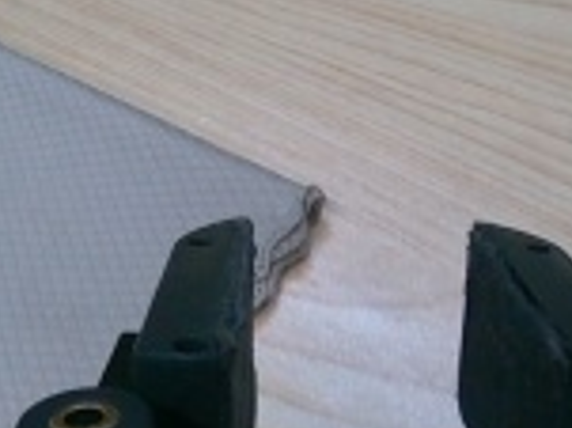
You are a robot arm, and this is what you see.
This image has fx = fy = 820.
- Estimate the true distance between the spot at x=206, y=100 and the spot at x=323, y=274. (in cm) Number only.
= 6.2
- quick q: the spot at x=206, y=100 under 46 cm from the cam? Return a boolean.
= True
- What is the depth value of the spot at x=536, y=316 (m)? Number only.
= 0.074
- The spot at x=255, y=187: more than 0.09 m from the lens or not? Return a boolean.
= True
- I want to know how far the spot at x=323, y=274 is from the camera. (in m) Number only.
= 0.177
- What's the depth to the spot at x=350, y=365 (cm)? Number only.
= 16.3
